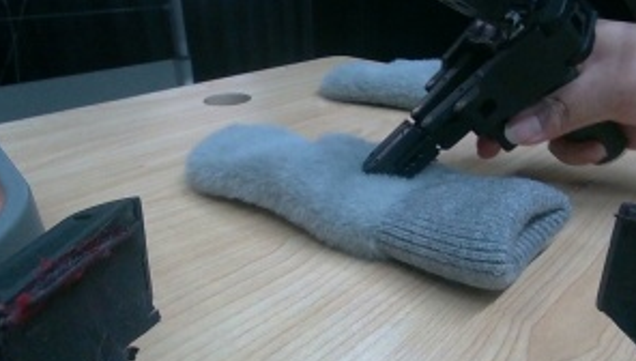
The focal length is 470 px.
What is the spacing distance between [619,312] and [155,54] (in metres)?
1.317

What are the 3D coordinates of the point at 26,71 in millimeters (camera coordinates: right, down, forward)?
(-677, -252, 1111)

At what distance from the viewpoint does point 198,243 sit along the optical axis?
248 mm

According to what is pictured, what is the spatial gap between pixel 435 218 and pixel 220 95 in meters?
0.368

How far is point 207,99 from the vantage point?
50.3 cm

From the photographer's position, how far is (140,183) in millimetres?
318

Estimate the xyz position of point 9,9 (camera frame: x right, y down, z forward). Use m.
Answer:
(-0.683, -0.378, 1.065)

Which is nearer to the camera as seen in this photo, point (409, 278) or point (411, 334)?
point (411, 334)

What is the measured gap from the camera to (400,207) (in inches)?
8.84

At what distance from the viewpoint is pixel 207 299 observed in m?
0.206

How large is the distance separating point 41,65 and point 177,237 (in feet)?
3.556

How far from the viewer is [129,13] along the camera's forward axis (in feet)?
3.913

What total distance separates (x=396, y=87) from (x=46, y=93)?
911mm

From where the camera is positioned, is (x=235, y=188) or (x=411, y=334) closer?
(x=411, y=334)

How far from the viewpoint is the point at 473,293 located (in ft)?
0.671

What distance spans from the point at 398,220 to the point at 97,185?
8.32 inches

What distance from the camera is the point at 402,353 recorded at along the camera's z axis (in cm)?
17.4

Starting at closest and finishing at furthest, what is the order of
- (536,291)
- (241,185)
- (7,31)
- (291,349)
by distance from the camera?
(291,349), (536,291), (241,185), (7,31)

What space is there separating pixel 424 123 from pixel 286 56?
124.0cm

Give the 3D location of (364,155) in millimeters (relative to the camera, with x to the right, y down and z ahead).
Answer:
(29, -15, 290)

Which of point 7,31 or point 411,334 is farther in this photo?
point 7,31

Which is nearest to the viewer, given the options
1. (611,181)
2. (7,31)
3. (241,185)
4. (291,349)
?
(291,349)

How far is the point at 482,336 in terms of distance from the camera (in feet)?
0.590
